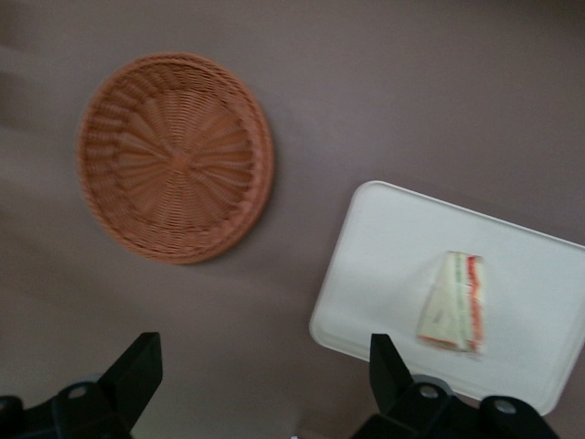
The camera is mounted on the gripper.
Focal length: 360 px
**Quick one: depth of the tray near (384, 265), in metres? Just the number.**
0.53

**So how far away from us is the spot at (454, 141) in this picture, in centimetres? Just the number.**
51

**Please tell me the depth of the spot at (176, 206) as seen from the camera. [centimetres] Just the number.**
55

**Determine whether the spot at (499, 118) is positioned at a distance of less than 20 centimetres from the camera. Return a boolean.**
false

